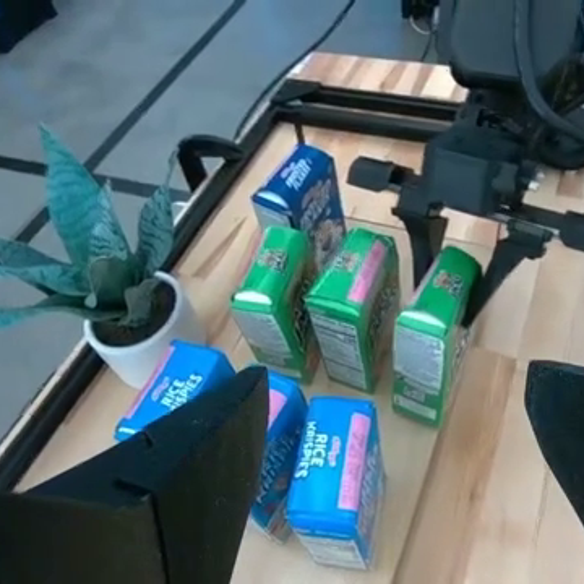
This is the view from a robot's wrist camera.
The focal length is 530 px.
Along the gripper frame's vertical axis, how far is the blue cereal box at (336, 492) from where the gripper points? Move the gripper 14.1 centimeters down.
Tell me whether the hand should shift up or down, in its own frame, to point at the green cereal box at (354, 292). You'd move down.
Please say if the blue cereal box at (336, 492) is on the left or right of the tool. That's left.
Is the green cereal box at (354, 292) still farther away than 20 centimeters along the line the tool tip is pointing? Yes
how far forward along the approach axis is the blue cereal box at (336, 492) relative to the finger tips Looks like 13.5 centimeters.
